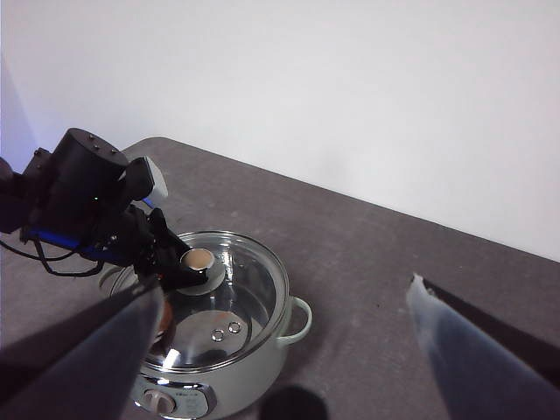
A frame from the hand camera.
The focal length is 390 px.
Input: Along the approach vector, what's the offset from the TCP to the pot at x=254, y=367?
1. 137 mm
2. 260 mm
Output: 2.
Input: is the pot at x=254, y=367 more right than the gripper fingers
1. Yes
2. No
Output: 2.
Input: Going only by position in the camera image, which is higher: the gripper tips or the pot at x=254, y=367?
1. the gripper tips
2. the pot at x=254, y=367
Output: 1.
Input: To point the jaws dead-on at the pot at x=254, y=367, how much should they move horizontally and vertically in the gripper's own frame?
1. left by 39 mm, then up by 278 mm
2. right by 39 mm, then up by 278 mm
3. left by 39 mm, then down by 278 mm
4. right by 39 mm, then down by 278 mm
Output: 3.
